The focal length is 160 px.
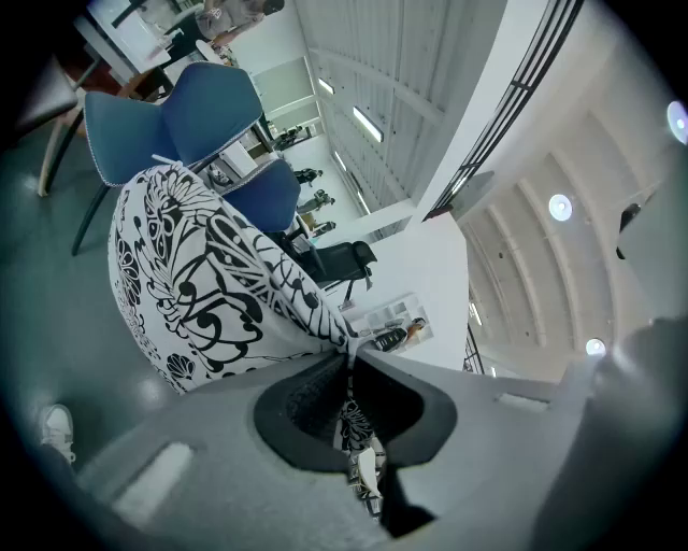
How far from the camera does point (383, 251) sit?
335.1 cm

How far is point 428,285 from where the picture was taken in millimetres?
3158

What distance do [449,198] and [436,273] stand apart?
6.056 feet

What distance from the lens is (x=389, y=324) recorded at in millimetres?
2190

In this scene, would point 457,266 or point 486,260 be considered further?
point 486,260

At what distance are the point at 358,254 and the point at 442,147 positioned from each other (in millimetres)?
1535

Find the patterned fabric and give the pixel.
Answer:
(204, 280)

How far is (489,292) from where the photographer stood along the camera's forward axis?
5.181 metres

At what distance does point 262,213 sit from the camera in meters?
0.718

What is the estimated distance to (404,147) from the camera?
2325 mm

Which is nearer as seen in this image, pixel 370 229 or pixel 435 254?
pixel 370 229

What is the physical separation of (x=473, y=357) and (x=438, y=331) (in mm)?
3056

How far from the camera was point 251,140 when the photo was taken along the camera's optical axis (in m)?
2.600

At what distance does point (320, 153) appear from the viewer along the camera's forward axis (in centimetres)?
541.5

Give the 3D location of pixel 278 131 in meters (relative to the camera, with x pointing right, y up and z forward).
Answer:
(-2.311, 4.937, 4.415)

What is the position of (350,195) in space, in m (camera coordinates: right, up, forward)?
(0.218, 2.745, 5.463)

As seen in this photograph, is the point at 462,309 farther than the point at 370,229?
Yes

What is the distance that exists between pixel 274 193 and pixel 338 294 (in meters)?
1.550
